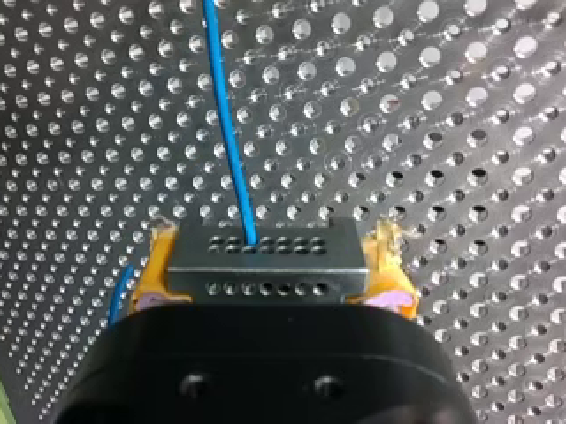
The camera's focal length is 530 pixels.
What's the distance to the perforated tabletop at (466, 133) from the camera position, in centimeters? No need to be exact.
26 cm
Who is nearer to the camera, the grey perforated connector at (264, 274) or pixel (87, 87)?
the grey perforated connector at (264, 274)
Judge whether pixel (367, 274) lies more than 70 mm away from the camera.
yes
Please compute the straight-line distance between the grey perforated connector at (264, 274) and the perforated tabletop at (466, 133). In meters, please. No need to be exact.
0.18 m
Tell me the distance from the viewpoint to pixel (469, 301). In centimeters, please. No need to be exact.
30 cm
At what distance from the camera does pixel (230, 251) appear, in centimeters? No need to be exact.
12 cm
